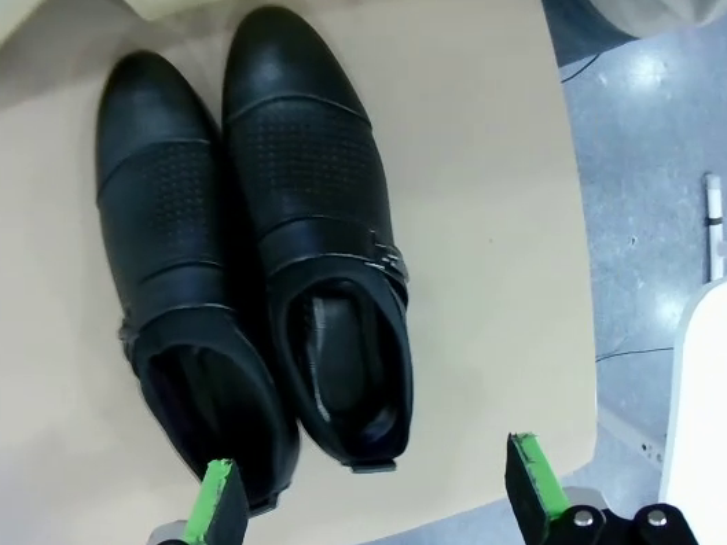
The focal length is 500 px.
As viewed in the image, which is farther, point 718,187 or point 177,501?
point 718,187

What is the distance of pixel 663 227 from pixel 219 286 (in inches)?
59.40

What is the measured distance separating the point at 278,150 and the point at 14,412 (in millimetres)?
284

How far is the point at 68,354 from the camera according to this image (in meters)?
0.306

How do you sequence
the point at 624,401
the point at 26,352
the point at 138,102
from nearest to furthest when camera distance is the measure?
the point at 138,102
the point at 26,352
the point at 624,401

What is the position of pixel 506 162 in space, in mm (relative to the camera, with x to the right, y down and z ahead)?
(98, -76, 330)

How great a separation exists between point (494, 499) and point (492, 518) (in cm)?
125.6

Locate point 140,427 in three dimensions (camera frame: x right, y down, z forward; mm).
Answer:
(-160, 110, 323)

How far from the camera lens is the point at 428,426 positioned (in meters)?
0.355

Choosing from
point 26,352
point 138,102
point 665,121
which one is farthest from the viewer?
point 665,121

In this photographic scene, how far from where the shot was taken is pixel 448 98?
31.7 centimetres

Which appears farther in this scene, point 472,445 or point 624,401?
point 624,401

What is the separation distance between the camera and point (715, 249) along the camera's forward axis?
1.370 metres

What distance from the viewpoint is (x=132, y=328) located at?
23.0cm

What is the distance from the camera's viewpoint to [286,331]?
235 mm

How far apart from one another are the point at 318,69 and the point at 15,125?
212mm

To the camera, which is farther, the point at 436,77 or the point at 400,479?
the point at 400,479

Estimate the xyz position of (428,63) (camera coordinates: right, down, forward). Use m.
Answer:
(0.042, -0.139, 0.311)

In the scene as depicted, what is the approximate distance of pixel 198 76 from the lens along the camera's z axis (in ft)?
0.951

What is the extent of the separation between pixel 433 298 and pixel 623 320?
4.238 feet

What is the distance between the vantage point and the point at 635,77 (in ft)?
4.154

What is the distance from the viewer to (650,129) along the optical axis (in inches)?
51.18

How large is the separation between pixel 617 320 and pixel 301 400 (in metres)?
1.392
